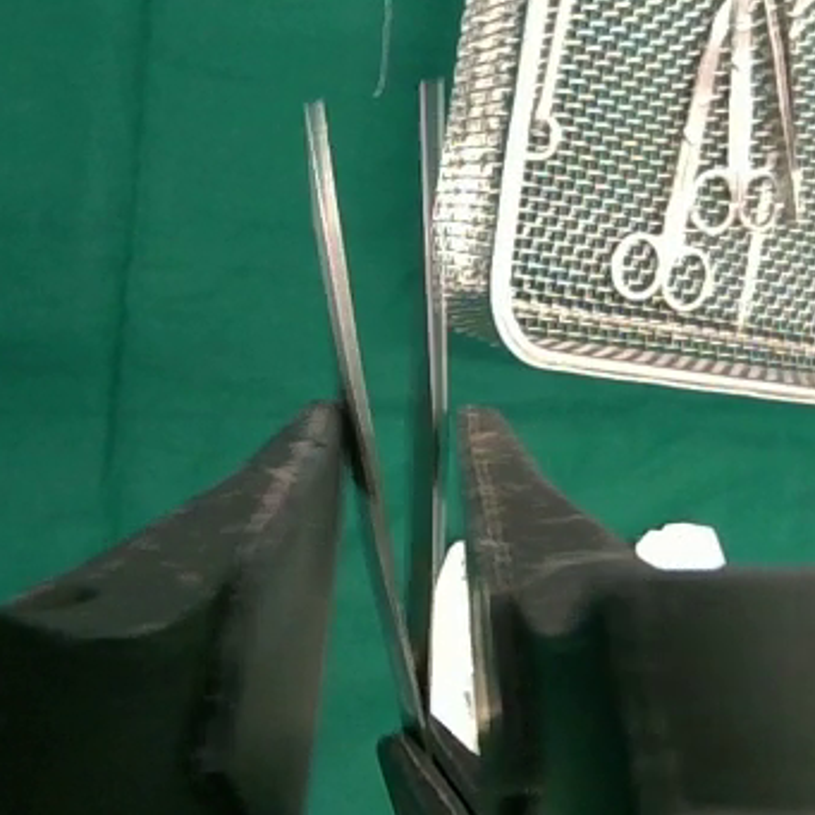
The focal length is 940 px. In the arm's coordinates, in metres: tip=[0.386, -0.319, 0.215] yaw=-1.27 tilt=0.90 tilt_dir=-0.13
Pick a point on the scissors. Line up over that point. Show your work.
Scissors: pixel (668, 247)
Spot straight below the gripper: (160, 325)
Offset right in the picture ≈ 0.209 m
Offset up in the picture ≈ 0.025 m
Picture right, in the arm's axes = (cos(yaw), sin(yaw)) = (cos(-1.27), sin(-1.27)) = (0.296, -0.955)
Picture up, in the arm's axes = (-sin(yaw), cos(yaw)) = (0.955, 0.296)
Move = offset right · picture right + offset up · picture up = 0.209 · (0.296, -0.955) + 0.025 · (0.955, 0.296) = (0.086, -0.192) m
Goal = tip + move = (0.386, -0.319) + (0.086, -0.192) = (0.472, -0.511) m
Length of the move = √(0.086² + (-0.192)²) = 0.210 m
Lined up before moving (within 0.02 m)? 0.210 ≥ 0.02, so no
